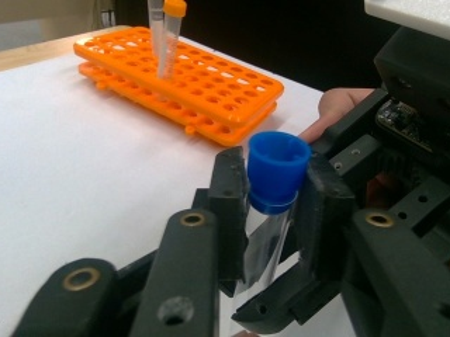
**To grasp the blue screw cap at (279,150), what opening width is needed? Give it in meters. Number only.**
0.017

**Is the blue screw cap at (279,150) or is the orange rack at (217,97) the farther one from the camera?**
orange rack

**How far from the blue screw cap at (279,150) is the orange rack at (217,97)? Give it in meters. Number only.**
0.242

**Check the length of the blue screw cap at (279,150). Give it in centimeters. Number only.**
2.6

